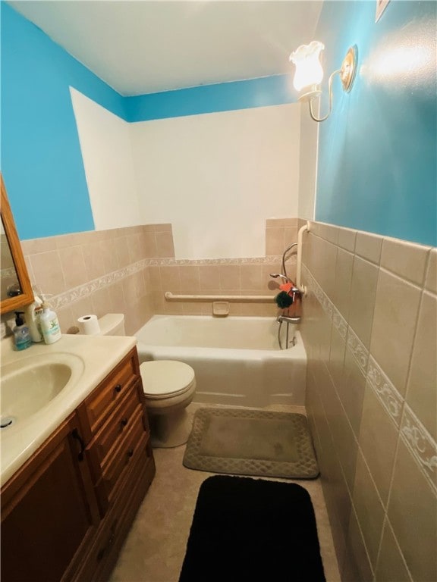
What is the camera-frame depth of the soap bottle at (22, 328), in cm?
109.3
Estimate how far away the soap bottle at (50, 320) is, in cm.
111.8
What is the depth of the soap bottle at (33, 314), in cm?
113.2
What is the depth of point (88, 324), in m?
1.42
